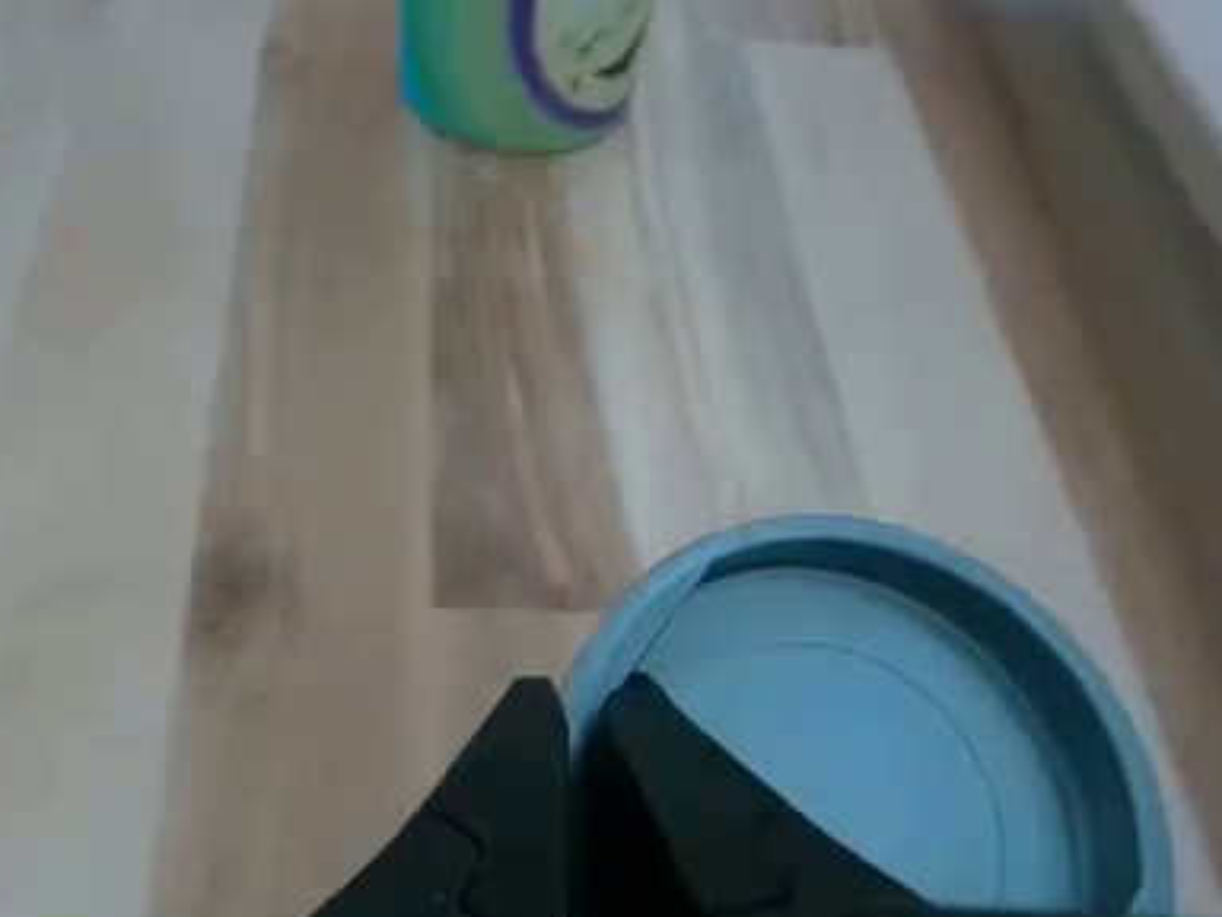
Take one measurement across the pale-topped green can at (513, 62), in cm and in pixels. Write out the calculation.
True size ≈ 5.4 cm
Endpoints: (402, 62), (638, 62)
Apparent size = 638 − 402 = 236 px
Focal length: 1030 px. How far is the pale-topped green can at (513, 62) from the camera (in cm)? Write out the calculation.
Depth = focal length × true size ÷ apparent size = 1030 × 5.4 ÷ 236 = 23.6 cm
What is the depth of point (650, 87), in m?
0.257
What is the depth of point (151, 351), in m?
0.201
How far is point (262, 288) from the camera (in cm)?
21.3
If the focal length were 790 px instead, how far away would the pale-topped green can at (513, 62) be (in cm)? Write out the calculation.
Depth = focal length × true size ÷ apparent size = 790 × 5.4 ÷ 236 = 18.1 cm
